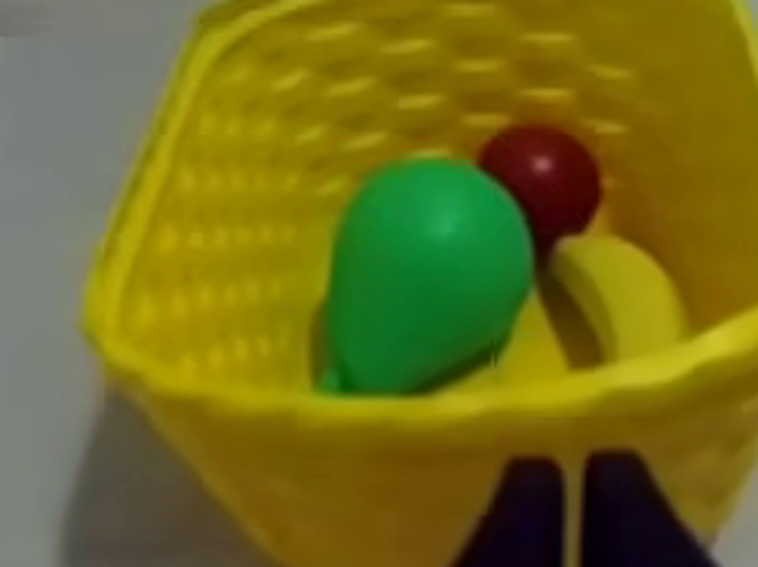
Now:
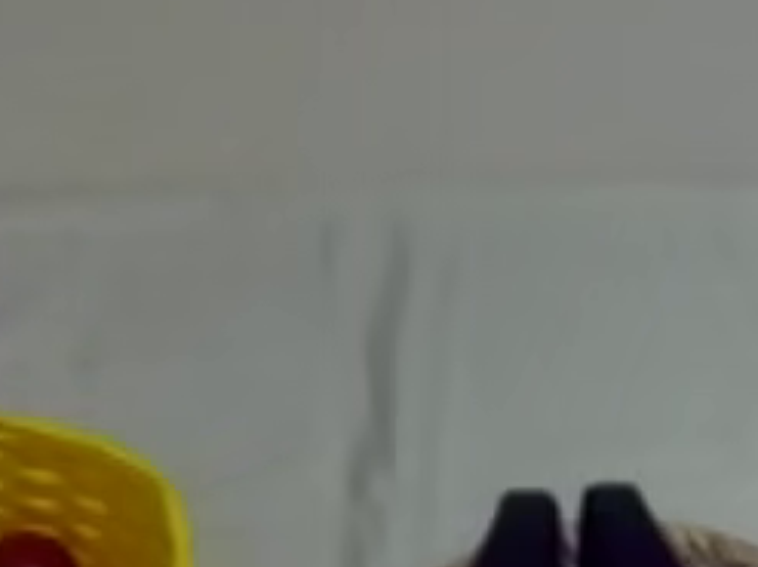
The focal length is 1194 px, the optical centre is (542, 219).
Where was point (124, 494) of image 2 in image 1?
[661, 32]
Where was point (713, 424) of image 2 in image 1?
out of view
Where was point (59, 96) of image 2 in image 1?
out of view
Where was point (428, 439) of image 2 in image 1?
out of view
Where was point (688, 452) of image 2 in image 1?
out of view
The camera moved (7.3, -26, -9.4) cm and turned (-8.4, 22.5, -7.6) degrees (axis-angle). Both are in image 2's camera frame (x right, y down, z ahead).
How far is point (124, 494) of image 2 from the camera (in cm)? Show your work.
Match in image 1: (661, 32)
Lens distortion: too large to triangulate
Depth by eye: about 49.8 cm
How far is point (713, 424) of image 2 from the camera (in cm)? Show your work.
Match in image 1: out of view, so can't triangulate
Depth by eye: about 71.3 cm
